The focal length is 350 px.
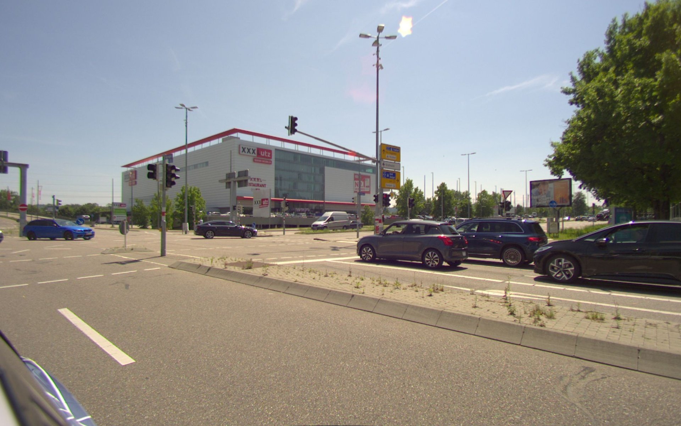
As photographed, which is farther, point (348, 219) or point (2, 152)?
point (348, 219)

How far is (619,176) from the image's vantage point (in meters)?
23.4

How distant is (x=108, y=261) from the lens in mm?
11354

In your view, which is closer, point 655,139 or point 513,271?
point 513,271

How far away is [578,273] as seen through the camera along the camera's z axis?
329 inches

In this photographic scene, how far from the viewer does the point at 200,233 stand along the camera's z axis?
2603 centimetres

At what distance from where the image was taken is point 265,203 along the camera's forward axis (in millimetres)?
54913

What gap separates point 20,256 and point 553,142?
31.1 meters

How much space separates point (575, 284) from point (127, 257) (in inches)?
541

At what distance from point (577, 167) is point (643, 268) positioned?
63.7ft

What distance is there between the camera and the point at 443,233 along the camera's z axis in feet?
35.0

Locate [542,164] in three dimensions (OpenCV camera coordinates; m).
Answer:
(15.59, -3.43, 26.60)

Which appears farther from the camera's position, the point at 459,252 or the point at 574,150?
the point at 574,150

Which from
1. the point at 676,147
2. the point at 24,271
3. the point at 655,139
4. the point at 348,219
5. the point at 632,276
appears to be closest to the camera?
the point at 632,276

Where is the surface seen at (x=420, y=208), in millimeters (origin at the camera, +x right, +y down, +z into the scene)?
(19320, -680, 79799)

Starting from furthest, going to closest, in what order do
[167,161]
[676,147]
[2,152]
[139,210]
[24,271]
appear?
1. [139,210]
2. [2,152]
3. [676,147]
4. [167,161]
5. [24,271]

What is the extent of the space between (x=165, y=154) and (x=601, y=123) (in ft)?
76.1

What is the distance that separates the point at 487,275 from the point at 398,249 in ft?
9.21

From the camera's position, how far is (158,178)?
1225 centimetres

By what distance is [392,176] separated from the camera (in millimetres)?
23217

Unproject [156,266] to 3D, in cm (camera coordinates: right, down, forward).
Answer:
(-510, 151, 1012)

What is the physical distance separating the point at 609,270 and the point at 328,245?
1469 cm

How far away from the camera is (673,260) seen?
23.7 feet
